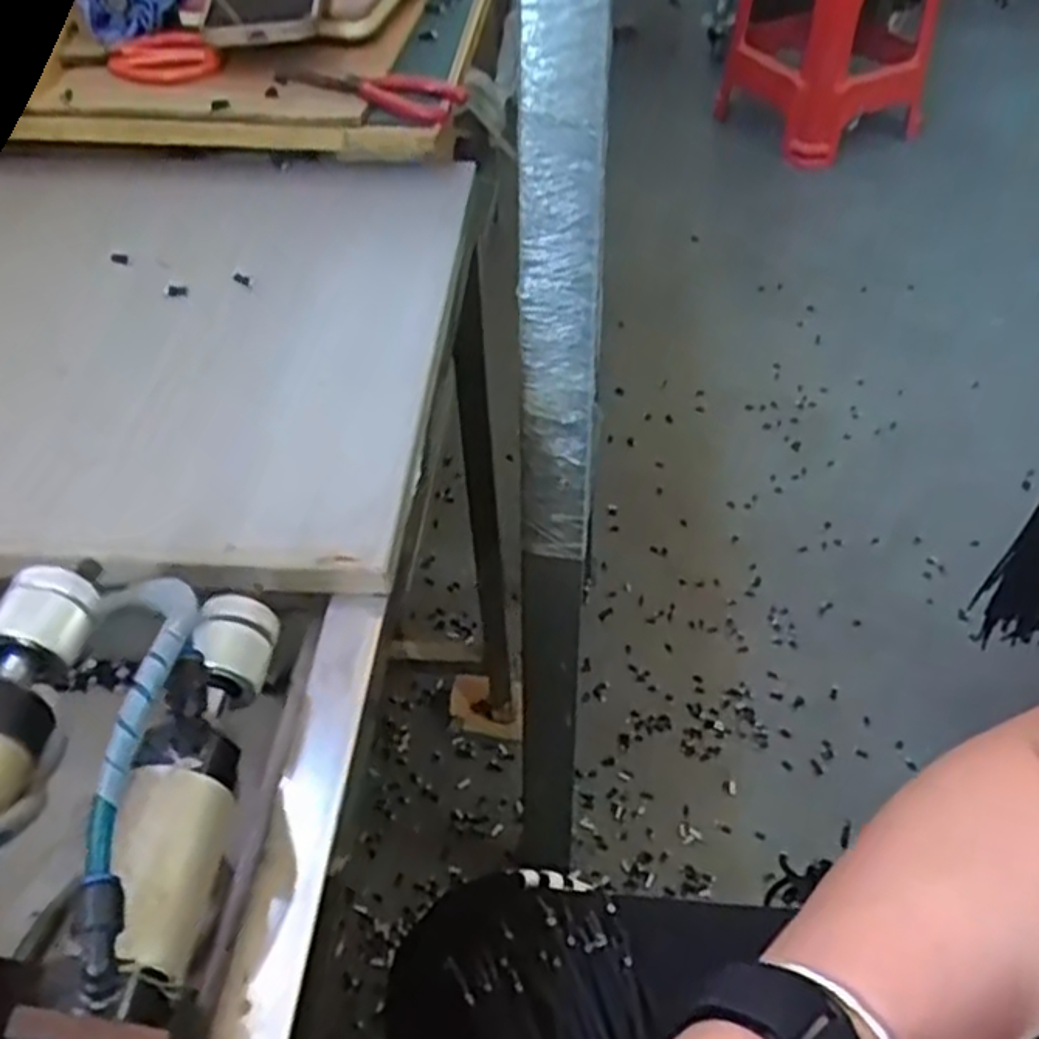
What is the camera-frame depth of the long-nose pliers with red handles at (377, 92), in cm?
62.2
